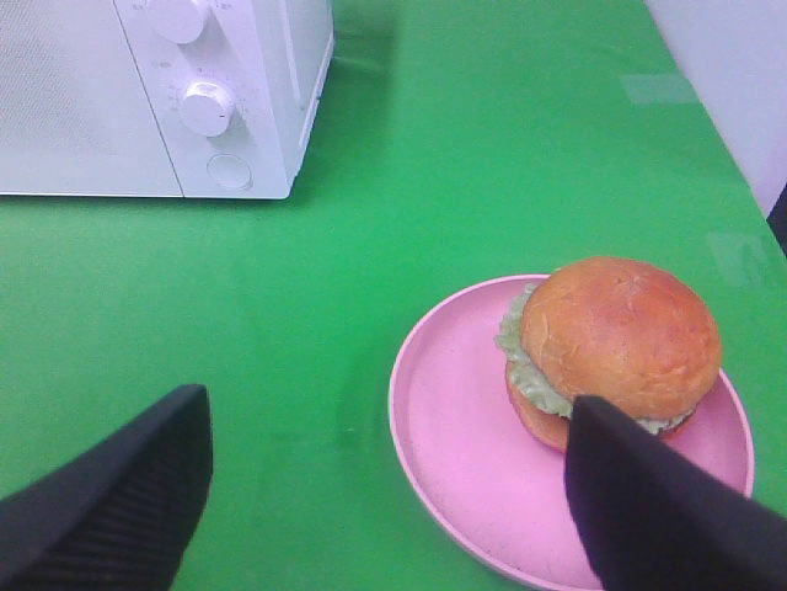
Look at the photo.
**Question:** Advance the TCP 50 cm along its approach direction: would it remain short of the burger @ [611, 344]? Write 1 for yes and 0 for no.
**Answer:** 0

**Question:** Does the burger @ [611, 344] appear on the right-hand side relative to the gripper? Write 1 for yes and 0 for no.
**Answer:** 1

